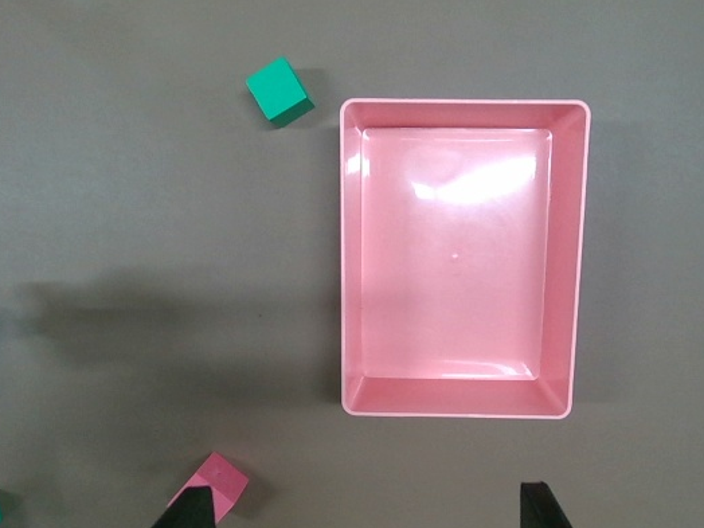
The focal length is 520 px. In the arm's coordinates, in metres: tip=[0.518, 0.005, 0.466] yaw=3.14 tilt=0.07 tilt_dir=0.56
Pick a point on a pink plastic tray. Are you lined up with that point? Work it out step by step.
Pink plastic tray: at (352, 259)
Spot straight below the gripper: (411, 292)
Error right in the picture: about -0.062 m
Error up in the picture: about 0.043 m
Picture right, in the arm's axes = (cos(yaw), sin(yaw)) = (cos(3.14), sin(3.14)) = (-1.000, 0.002)
Picture up, in the arm's axes = (-sin(yaw), cos(yaw)) = (-0.002, -1.000)
Move = error right * picture right + error up * picture up = -0.062 * (-1.000, 0.002) + 0.043 * (-0.002, -1.000) = (0.062, -0.043) m
Target = tip + move = (0.518, 0.005) + (0.062, -0.043) = (0.580, -0.038) m
Length of the move = sqrt(0.062^2 + (-0.043)^2) = 0.075 m
Lined up (within 0.02 m)? 0.075 >= 0.02, so no
